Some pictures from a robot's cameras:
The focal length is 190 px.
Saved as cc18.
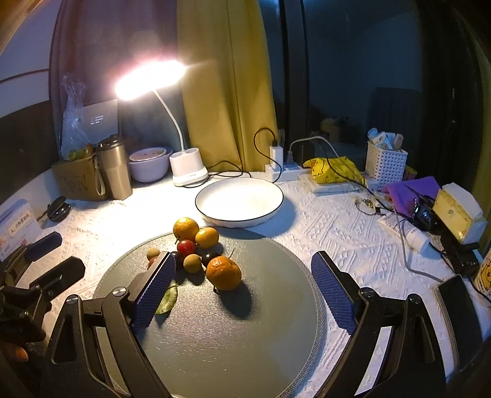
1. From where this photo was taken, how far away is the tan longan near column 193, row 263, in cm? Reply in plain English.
23.6 cm or so.
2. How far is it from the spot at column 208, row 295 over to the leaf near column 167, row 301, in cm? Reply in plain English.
Best guess: 5.4 cm.
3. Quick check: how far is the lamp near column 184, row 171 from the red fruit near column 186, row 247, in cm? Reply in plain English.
31.8 cm or so.
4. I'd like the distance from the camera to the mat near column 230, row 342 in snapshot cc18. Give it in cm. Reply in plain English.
It's roughly 15.7 cm from the lens.
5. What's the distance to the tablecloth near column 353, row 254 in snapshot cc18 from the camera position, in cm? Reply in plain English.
Roughly 25.1 cm from the viewpoint.
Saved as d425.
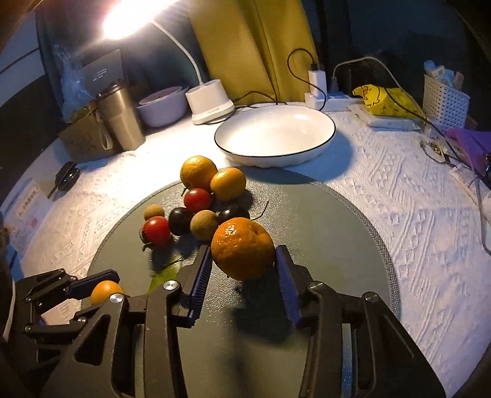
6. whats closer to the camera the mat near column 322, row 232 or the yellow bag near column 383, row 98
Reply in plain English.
It looks like the mat is nearer.
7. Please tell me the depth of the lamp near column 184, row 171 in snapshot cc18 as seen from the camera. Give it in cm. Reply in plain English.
About 52.5 cm.
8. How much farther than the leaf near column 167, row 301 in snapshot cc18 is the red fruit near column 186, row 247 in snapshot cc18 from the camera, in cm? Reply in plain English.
About 6.1 cm further away.
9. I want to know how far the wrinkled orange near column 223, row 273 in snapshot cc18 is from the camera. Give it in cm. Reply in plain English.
The camera is 20.1 cm from the wrinkled orange near column 223, row 273 in snapshot cc18.
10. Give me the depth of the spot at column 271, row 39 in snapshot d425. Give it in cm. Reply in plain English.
The camera is 29.1 cm from the spot at column 271, row 39 in snapshot d425.
